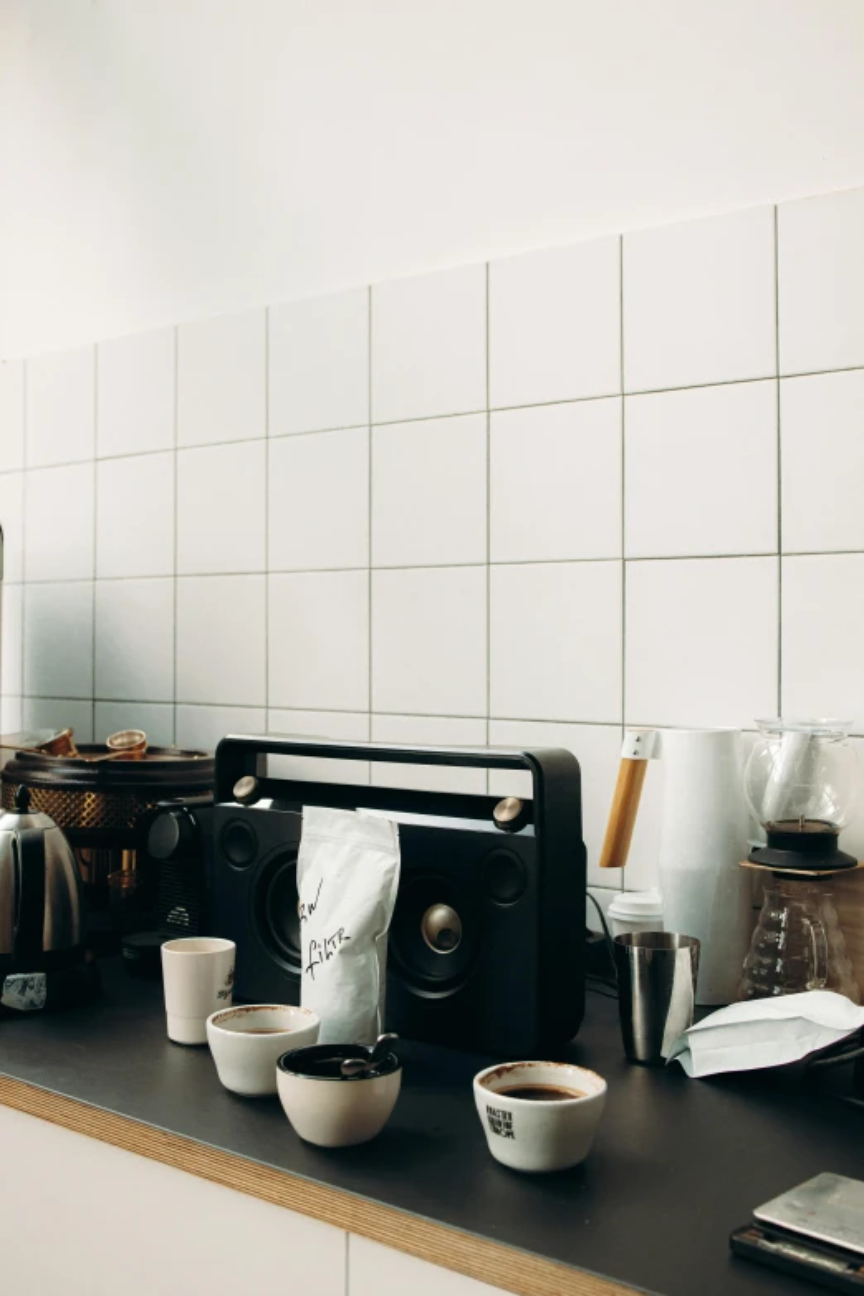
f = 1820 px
the silver metal tumbler max extent: 0.1 m.
est. distance the white ceramic mug at (538, 1118) to the white paper coffee bag at (346, 919): 0.3 m.
camera depth of the white cylindrical container at (705, 854): 1.6 m.
